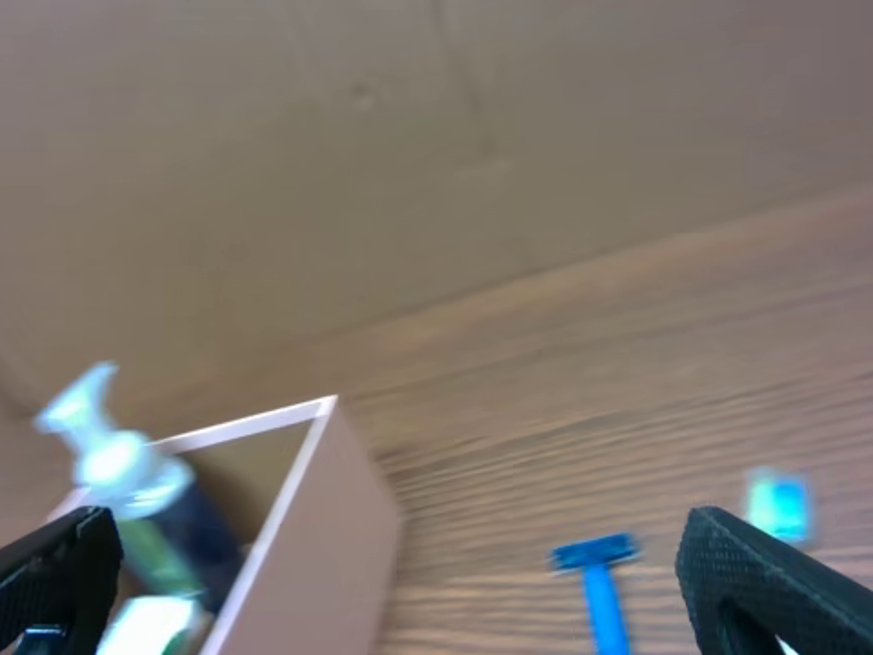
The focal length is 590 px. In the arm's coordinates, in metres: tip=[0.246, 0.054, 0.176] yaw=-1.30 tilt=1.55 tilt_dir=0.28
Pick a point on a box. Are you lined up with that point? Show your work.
Box: at (333, 497)
Going straight down, the gripper lands: below the picture
Error right in the picture ≈ -0.087 m
Error up in the picture ≈ 0.166 m
Picture right, in the arm's axes = (cos(yaw), sin(yaw)) = (cos(-1.30), sin(-1.30)) = (0.267, -0.964)
Picture up, in the arm's axes = (-sin(yaw), cos(yaw)) = (0.964, 0.267)
Move = error right × picture right + error up × picture up = -0.087 × (0.267, -0.964) + 0.166 × (0.964, 0.267) = (0.137, 0.128) m
Goal = tip + move = (0.246, 0.054) + (0.137, 0.128) = (0.383, 0.182) m
Length of the move = √(0.137² + 0.128²) = 0.187 m
Lined up (within 0.02 m)? 0.187 ≥ 0.02, so no
